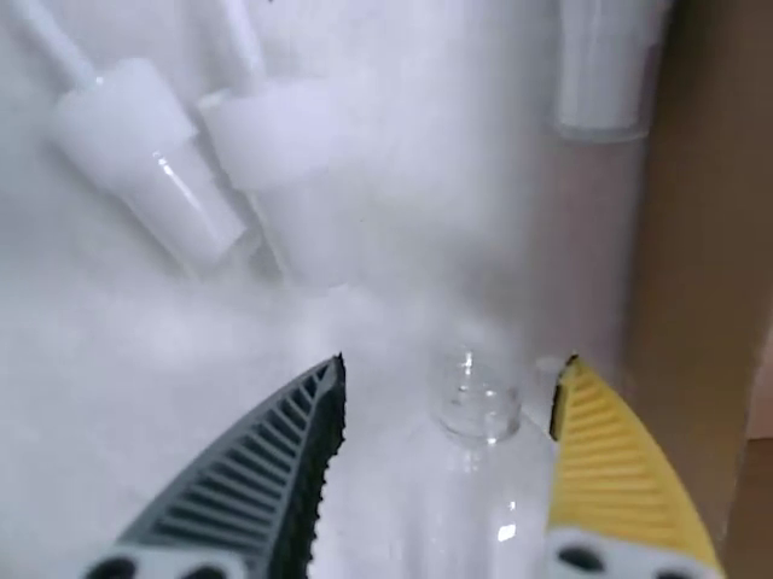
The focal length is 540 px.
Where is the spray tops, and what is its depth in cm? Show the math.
Pixel: (146, 169)
Edges: (77, 167), (166, 83)
Span in the image = √((166 - 77)² + (167 - 83)²) = 122 px
True span ≈ 2.4 cm
Depth = focal length · true span / span in the image = 540 · 2.4 / 122 = 10.6 cm
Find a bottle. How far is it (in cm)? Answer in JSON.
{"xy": [483, 484], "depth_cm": 16.2}
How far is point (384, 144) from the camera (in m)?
0.119
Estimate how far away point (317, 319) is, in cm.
13.7
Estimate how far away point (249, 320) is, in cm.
13.7
